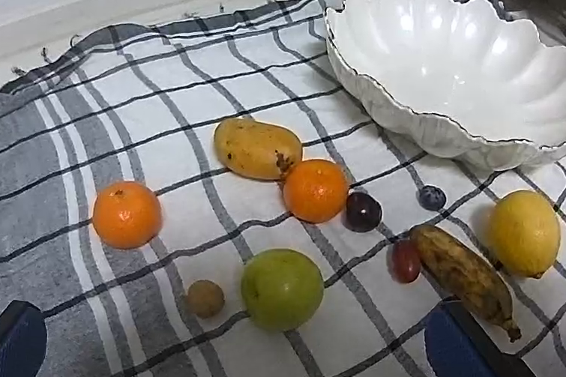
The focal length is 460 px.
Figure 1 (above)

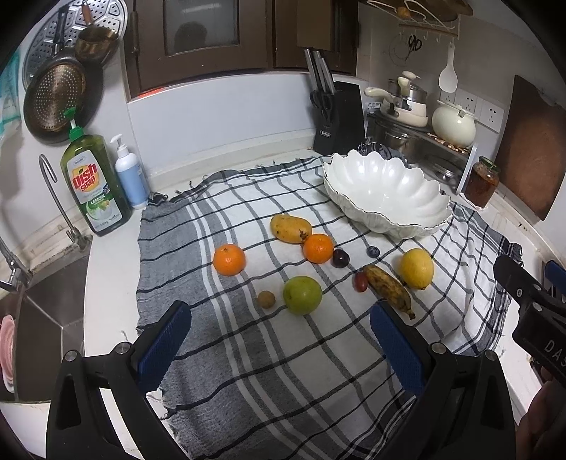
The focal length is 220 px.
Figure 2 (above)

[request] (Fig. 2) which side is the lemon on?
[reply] right
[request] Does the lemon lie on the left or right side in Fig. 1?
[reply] right
